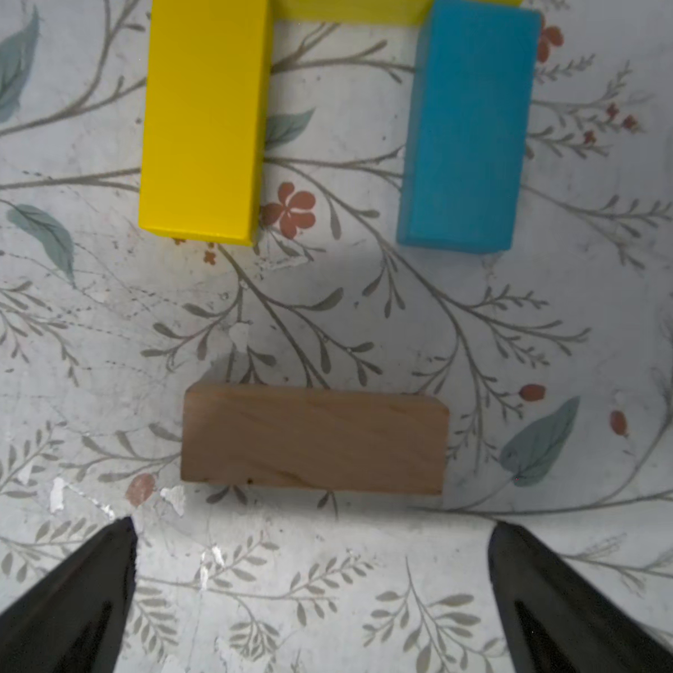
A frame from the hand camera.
[request] Is the fingertip distance to the yellow block at x=209, y=54 shorter than 200 mm?
[A] Yes
[B] No
[reply] A
[request] is the plain tan block at x=265, y=436 on the gripper's right side
[A] No
[B] Yes
[reply] A
[request] In the gripper frame, what is the left/right and up/down move toward the blue block at x=478, y=38?
[A] 42 mm to the left, 108 mm down
[B] 42 mm to the right, 108 mm down
[C] 42 mm to the left, 108 mm up
[D] 42 mm to the right, 108 mm up
[reply] D
